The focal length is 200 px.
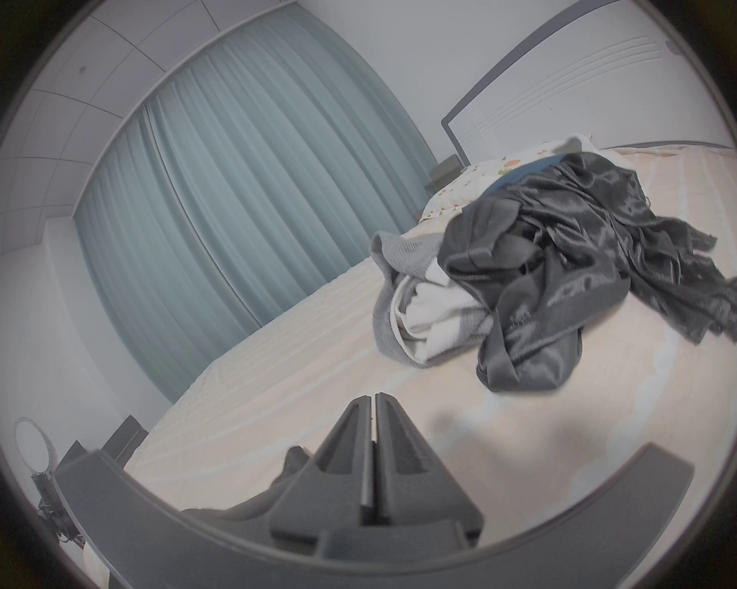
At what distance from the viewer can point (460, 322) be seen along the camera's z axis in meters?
0.14

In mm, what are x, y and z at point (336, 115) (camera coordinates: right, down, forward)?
(-217, -1205, 1053)

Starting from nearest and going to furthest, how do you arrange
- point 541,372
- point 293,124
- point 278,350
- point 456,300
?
point 541,372 < point 456,300 < point 278,350 < point 293,124

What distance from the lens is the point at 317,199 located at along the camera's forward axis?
3.838 feet

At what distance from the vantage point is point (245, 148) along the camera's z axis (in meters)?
0.99

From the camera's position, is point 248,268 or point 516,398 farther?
point 248,268

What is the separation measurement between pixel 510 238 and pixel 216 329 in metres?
1.74

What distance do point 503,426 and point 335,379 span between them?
0.19 metres

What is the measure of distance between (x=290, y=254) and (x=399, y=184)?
2.922 ft

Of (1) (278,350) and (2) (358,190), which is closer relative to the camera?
(1) (278,350)

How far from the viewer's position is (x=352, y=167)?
116.1 centimetres

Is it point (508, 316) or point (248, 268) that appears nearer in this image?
point (508, 316)

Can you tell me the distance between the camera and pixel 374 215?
4.190ft

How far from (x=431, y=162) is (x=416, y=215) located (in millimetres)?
433

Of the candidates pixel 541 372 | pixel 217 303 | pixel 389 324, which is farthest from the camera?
pixel 217 303

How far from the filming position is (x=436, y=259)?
0.15 metres

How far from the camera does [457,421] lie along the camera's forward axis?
11.3 centimetres

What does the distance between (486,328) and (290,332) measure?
560 millimetres

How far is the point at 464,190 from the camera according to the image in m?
0.62

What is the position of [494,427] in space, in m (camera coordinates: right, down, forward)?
(0.077, 0.081, 0.094)

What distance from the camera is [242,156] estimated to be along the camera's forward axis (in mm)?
999

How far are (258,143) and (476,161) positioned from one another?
134.9 centimetres

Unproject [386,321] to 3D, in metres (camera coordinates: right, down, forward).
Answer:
(0.018, 0.027, 0.197)
